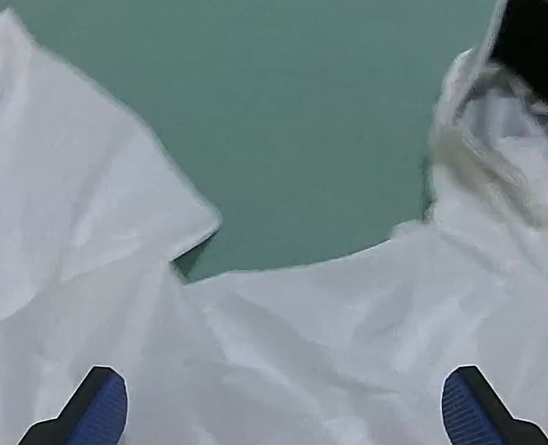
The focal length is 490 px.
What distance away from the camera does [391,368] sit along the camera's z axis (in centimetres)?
17.1

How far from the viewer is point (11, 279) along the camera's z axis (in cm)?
17.4

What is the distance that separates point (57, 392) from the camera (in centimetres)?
14.3

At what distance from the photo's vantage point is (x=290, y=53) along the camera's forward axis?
0.361 metres

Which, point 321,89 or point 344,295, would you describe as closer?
point 344,295

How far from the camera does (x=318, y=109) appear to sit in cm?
30.7

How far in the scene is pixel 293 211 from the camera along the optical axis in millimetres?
238

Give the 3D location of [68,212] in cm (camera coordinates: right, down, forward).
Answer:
(-9.1, -0.5, 20.4)

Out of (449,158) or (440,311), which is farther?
(449,158)

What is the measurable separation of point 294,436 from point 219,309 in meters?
0.056

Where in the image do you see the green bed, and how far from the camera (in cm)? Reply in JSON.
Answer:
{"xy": [248, 54], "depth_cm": 35.4}

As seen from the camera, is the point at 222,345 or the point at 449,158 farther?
the point at 449,158

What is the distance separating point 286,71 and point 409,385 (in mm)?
244

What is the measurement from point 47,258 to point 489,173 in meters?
0.221

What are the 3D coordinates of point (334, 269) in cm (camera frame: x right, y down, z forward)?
(2.5, 2.0, 20.3)

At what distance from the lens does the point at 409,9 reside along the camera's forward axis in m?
0.478

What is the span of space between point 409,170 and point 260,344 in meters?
0.149

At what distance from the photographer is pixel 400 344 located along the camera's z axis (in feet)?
0.585

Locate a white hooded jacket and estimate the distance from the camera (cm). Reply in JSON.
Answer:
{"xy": [371, 357], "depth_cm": 17.4}
